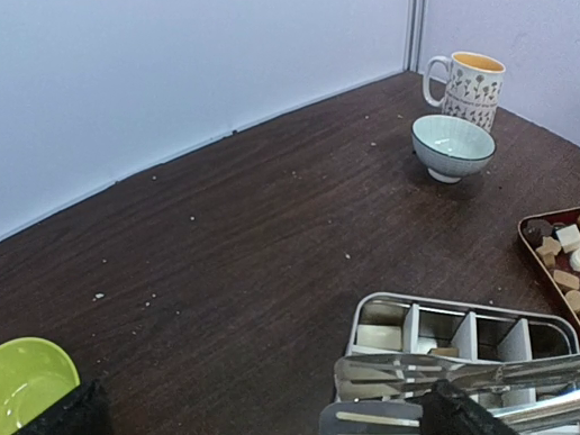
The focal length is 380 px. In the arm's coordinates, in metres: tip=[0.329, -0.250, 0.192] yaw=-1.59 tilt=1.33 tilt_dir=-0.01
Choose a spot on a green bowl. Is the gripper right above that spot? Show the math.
Green bowl: pixel (10, 390)
Where the gripper would land: below the image
Offset right in the image ≈ -0.225 m
Offset up in the image ≈ 0.057 m
Image right, in the arm's axes = (cos(yaw), sin(yaw)) = (cos(-1.59), sin(-1.59)) = (-0.019, -1.000)
Image up, in the arm's axes = (-sin(yaw), cos(yaw)) = (1.000, -0.019)
Move = offset right × image right + offset up × image up = -0.225 × (-0.019, -1.000) + 0.057 × (1.000, -0.019) = (0.061, 0.224) m
Goal = tip + move = (0.329, -0.250) + (0.061, 0.224) = (0.390, -0.026) m
Length of the move = √(0.061² + 0.224²) = 0.232 m
Lined up (within 0.02 m)? 0.232 ≥ 0.02, so no
